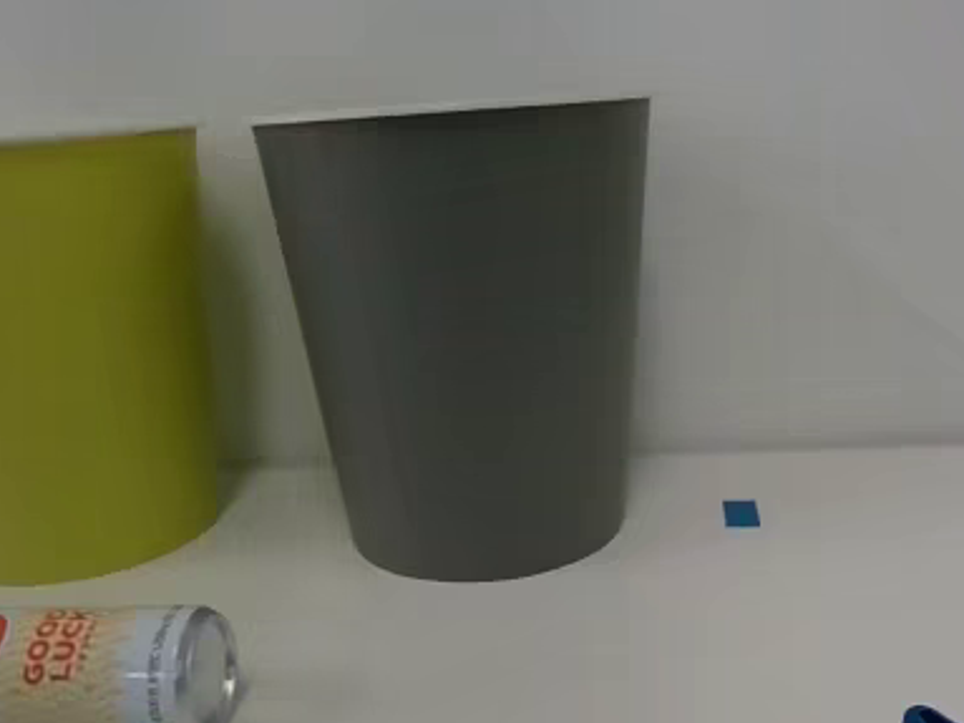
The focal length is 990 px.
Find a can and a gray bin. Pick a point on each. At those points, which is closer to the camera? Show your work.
Can: pixel (81, 676), depth ≈ 36.1 cm
Gray bin: pixel (469, 333), depth ≈ 45.3 cm
Comparison: 36.1 < 45.3
Closer to the camera: can
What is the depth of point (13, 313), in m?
0.471
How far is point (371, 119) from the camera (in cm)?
41.0
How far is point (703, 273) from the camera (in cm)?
62.1
